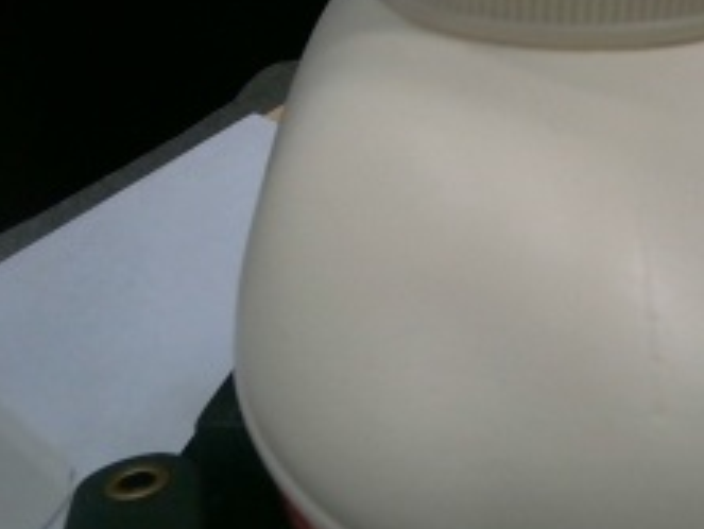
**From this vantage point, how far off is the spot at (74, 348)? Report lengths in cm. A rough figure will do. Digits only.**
44

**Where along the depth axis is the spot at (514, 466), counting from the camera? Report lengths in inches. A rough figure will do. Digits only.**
2

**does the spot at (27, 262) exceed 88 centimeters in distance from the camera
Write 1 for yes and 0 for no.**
0

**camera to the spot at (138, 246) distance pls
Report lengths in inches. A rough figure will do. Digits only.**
20

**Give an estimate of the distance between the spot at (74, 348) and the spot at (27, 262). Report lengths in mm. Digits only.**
96

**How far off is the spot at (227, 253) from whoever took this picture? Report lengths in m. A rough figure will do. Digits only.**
0.48

